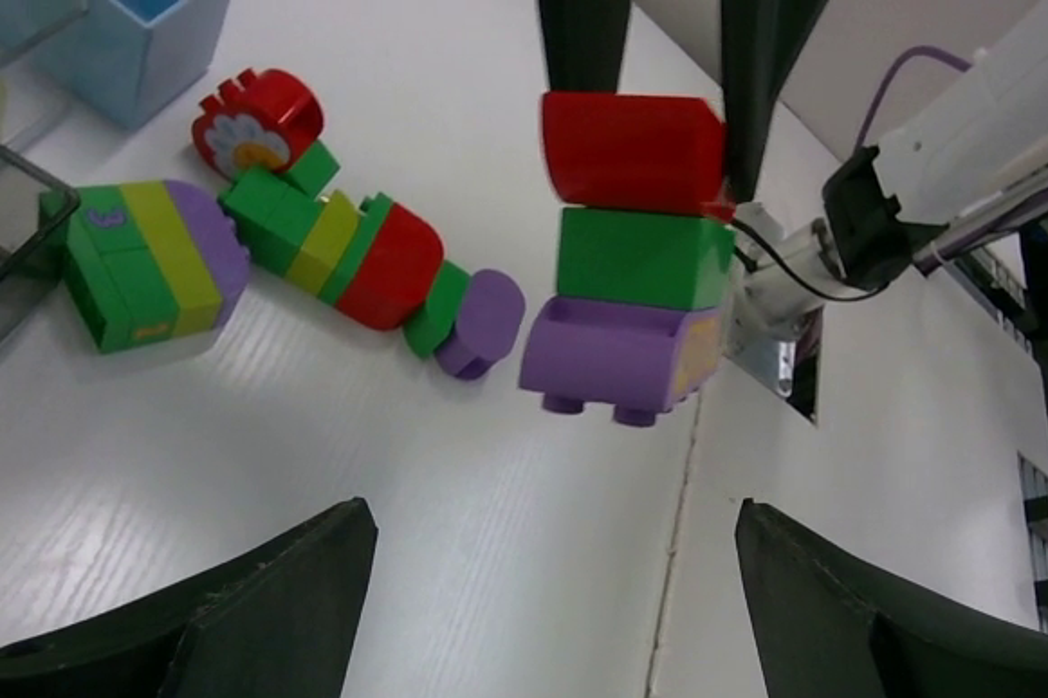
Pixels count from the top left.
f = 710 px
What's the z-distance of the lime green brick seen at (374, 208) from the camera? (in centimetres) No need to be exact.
Looks like 39cm.

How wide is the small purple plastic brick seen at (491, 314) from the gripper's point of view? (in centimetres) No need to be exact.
Around 3cm across.

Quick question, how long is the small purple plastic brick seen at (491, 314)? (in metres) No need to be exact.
About 0.07m, I think.

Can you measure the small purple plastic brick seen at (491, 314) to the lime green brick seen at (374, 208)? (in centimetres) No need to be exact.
roughly 9cm

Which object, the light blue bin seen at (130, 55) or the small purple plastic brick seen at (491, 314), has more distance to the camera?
The small purple plastic brick, it's more distant.

